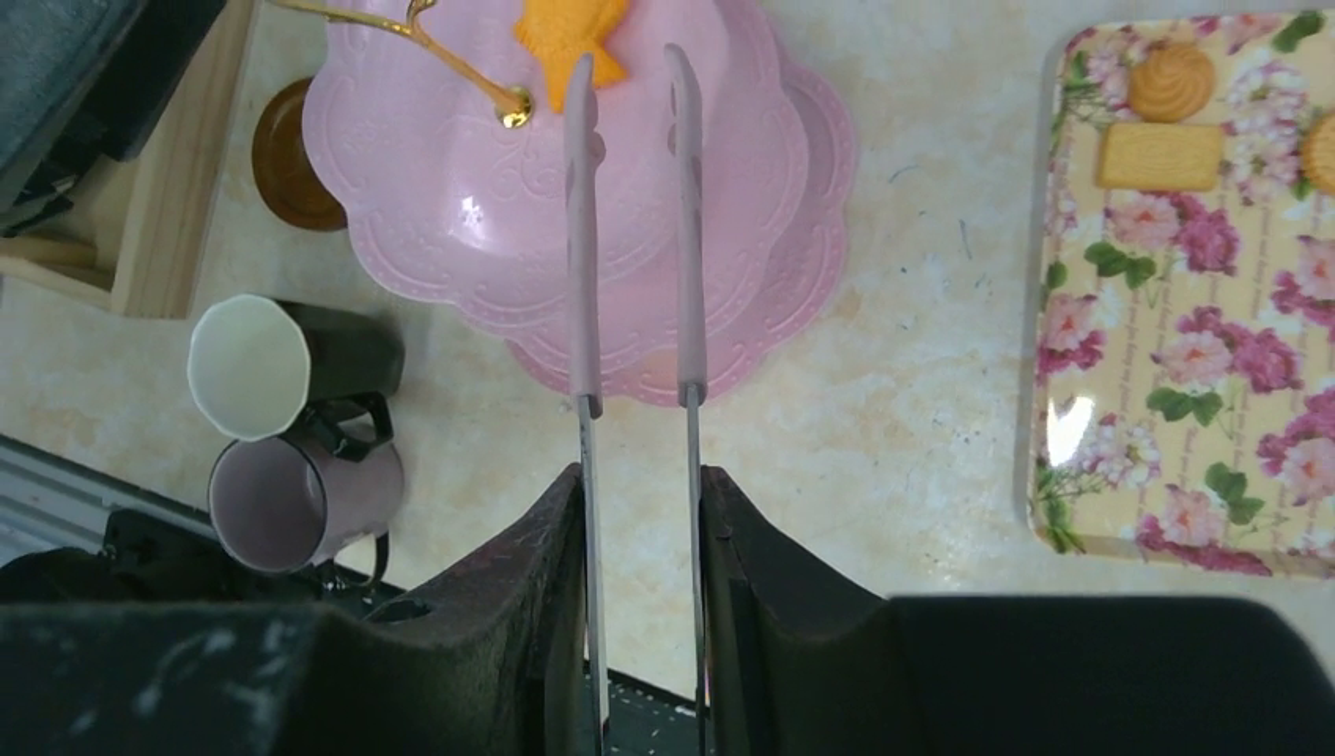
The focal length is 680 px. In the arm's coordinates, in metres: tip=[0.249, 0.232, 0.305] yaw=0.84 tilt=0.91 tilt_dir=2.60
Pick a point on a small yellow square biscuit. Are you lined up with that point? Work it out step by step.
Small yellow square biscuit: at (1161, 156)
Where the gripper would land if lowered vertically: (761, 422)
Error right in the picture ~ 0.218 m
Error up in the picture ~ 0.149 m
Picture right, in the arm's axes = (cos(yaw), sin(yaw)) = (cos(0.84), sin(0.84)) = (0.667, 0.745)
Picture up, in the arm's axes = (-sin(yaw), cos(yaw)) = (-0.745, 0.667)
Move = error right * picture right + error up * picture up = 0.218 * (0.667, 0.745) + 0.149 * (-0.745, 0.667) = (0.034, 0.262) m
Goal = tip + move = (0.249, 0.232) + (0.034, 0.262) = (0.283, 0.494) m
Length of the move = sqrt(0.034**2 + 0.262**2) = 0.264 m
Lined up (within 0.02 m)? 0.264 >= 0.02, so no
